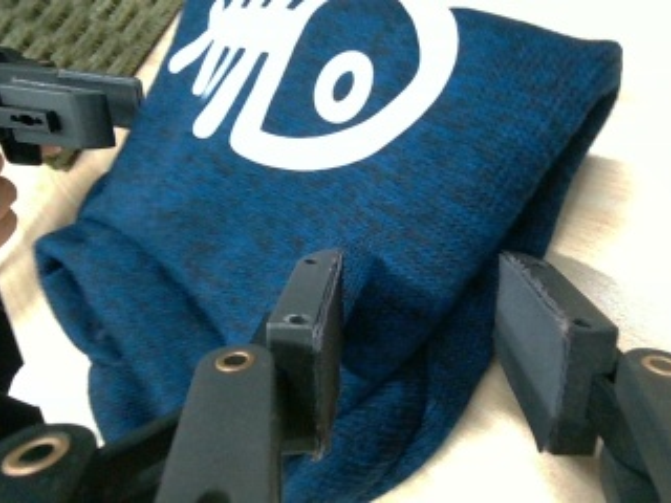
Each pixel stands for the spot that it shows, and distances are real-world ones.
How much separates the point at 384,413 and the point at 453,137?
0.069 meters

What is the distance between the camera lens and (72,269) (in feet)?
0.608

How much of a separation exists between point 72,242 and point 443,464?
0.166 meters

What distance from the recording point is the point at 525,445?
10.3cm

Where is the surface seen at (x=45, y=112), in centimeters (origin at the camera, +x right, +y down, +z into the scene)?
(-11.8, -5.7, 19.5)

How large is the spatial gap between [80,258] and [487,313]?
0.158m

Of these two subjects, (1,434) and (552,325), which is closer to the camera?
(552,325)

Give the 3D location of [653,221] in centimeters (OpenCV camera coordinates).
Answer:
(7.7, -0.7, 10.4)

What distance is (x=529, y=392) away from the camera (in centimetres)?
7.8

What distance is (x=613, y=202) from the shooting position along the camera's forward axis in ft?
0.363

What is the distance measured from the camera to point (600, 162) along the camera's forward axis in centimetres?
11.6

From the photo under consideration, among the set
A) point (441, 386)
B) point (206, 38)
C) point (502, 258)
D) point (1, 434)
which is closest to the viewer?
point (502, 258)

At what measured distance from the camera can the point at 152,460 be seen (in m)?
0.067

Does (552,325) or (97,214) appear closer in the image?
(552,325)

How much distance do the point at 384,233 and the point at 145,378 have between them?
0.080m

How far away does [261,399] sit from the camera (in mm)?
62

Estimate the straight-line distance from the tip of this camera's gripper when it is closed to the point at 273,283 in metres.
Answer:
0.037

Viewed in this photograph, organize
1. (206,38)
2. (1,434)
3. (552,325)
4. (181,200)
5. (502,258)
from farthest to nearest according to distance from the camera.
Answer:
(1,434) → (206,38) → (181,200) → (502,258) → (552,325)

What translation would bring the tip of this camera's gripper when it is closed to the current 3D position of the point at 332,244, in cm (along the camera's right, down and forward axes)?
(-1.9, -1.0, 0.7)

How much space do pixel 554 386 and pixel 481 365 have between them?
0.104 feet

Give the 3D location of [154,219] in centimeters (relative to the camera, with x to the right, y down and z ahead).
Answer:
(-6.9, -1.2, 18.1)

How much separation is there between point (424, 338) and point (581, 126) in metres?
0.060

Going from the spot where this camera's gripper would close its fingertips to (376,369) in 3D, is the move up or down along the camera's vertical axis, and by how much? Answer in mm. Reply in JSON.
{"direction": "down", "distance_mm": 18}

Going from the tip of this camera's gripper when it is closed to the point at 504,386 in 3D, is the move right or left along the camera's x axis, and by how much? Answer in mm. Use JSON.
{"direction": "right", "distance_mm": 23}

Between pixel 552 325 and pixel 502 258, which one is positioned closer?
pixel 552 325

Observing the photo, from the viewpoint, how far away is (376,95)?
13.2cm

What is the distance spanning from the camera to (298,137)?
14.8 cm
